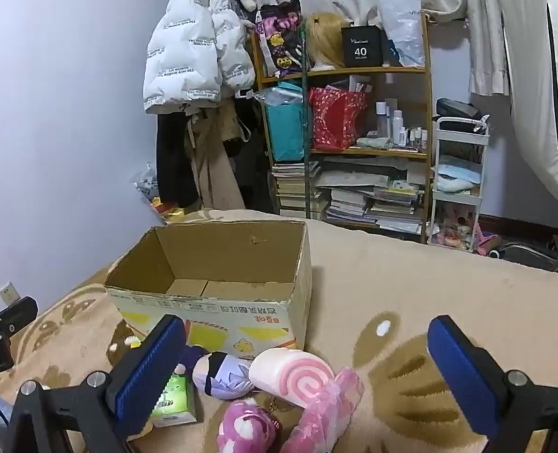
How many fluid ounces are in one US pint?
One US pint contains 16 US fluid ounces.

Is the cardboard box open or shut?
Open

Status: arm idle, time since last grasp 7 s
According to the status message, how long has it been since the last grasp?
7 seconds

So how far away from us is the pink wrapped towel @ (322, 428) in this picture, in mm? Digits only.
209

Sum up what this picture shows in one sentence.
Black gripper fingers frame a beige patterned cloth holding a cardboard box and several colourful soft-looking items, with hanging coats, a crowded shelf and a white cart behind.

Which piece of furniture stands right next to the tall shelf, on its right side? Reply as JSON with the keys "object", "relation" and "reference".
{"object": "white cart", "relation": "next to", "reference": "tall shelf"}

